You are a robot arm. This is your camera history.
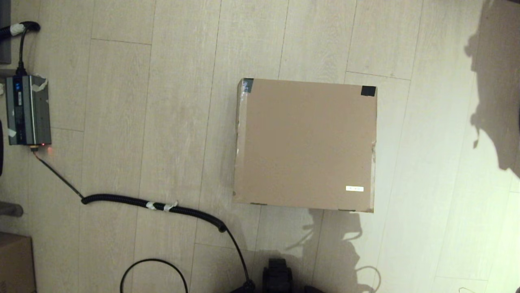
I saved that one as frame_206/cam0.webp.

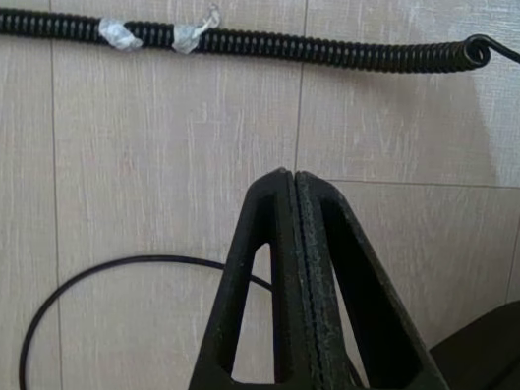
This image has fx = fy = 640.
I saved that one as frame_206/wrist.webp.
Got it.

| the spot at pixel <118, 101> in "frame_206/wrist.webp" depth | 52.1 cm |
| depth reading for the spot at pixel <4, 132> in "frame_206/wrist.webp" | 52.2 cm |
